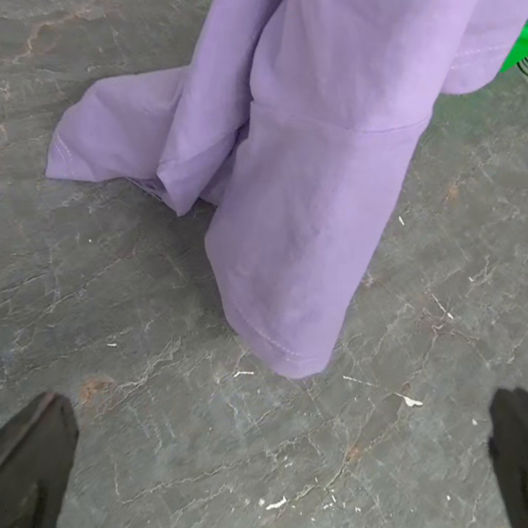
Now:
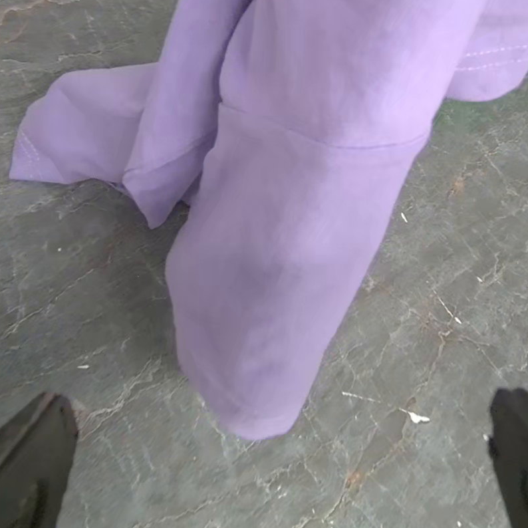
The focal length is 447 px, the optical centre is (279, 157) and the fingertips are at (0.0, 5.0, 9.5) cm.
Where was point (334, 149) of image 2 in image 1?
[361, 134]
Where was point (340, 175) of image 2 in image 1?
[366, 153]
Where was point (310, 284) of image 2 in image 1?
[341, 244]
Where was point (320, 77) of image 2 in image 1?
[347, 79]
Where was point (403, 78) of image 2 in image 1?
[413, 77]
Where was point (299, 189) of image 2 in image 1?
[332, 167]
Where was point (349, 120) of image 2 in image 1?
[372, 111]
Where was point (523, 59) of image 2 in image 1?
[495, 58]
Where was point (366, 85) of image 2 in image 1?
[385, 84]
